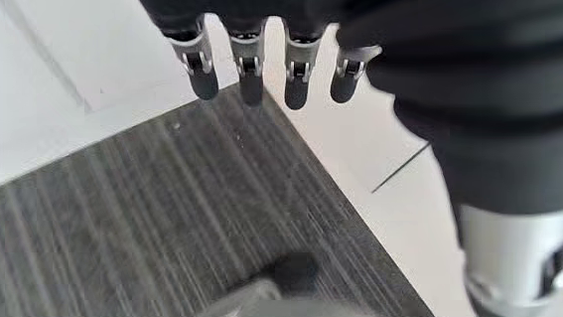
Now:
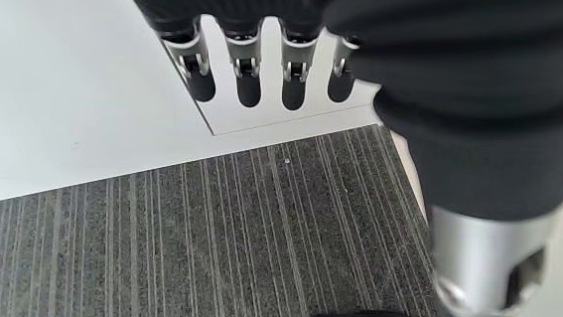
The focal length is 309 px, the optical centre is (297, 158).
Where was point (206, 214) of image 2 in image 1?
[104, 196]
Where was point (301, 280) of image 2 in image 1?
[218, 223]
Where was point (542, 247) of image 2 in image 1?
on the gripper
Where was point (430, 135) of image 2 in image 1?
on the gripper
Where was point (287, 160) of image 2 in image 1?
[177, 125]
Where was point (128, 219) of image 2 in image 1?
[14, 229]
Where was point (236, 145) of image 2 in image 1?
[119, 123]
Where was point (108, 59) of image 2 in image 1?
out of view
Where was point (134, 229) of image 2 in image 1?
[25, 236]
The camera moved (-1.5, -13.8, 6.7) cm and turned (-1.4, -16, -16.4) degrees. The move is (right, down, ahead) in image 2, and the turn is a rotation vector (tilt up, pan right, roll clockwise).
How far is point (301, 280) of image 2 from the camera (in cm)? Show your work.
Same point in image 1: (218, 223)
Lens distortion: small
Without the rotation = (218, 223) rotated by (1.4, 16, 16.4) degrees = (292, 201)
Parallax in y = 201 - 280 = -79 px
Pixels from centre = 201 - 158 = 43 px
Depth = (focal length × move down - pixels from centre × move ahead) / parallax = (309 × (-13.8) - 43 × 6.7) / (-79) = (-4264.2 - 288.1) / (-79) = -4552.3 / (-79) = 57.6 cm
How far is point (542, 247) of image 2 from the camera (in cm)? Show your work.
Same point in image 1: it moves with the camera, so can't triangulate
Depth by eye ≈ 8.2 cm
